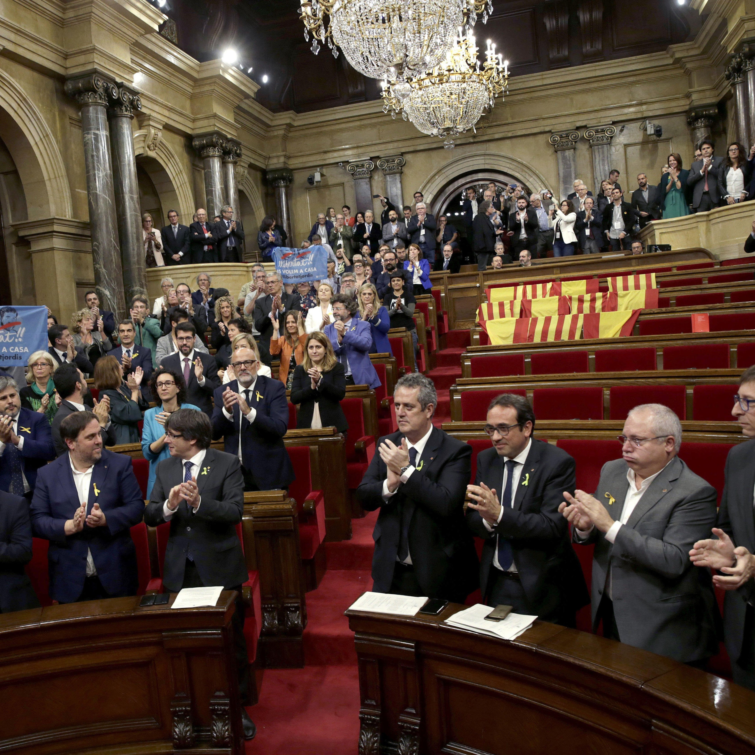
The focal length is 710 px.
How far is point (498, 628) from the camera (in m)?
1.91
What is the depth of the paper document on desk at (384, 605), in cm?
211.9
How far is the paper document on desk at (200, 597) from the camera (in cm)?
227.0
